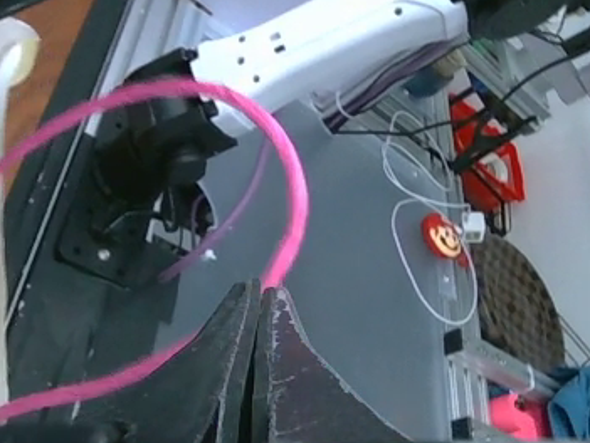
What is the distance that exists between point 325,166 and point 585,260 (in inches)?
86.80

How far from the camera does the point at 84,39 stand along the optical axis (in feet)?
2.093

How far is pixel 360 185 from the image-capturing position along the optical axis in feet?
2.821

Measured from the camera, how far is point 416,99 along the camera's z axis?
42.91 inches

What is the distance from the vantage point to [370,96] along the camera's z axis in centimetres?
83.4

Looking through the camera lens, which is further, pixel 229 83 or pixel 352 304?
pixel 352 304

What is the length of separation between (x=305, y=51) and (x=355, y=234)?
383 mm

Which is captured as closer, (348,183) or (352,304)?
(352,304)

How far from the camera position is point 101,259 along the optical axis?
535 millimetres

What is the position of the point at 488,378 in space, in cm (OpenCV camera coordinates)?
(25.6, 20.7, 87.9)

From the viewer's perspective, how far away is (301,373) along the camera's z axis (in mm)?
91

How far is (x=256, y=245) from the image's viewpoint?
673 mm

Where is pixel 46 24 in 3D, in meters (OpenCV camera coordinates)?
(-0.237, -0.188, 0.611)

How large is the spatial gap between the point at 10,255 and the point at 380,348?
414 mm

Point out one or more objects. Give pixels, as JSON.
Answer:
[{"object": "pink handle", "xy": [295, 182]}]

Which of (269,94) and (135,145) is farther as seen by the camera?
(135,145)

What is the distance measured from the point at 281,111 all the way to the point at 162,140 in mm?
344

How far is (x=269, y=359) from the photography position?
0.317ft
